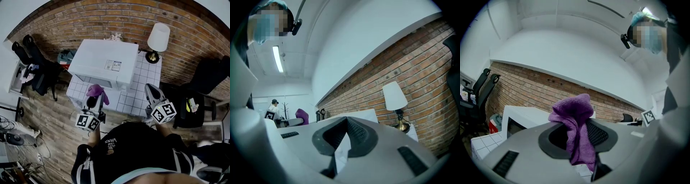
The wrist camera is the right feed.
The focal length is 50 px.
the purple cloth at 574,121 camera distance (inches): 3.6
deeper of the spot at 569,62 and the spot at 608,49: spot at 608,49
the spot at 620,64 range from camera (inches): 41.2
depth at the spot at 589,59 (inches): 31.5
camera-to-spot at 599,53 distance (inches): 36.7
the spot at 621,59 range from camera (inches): 46.0
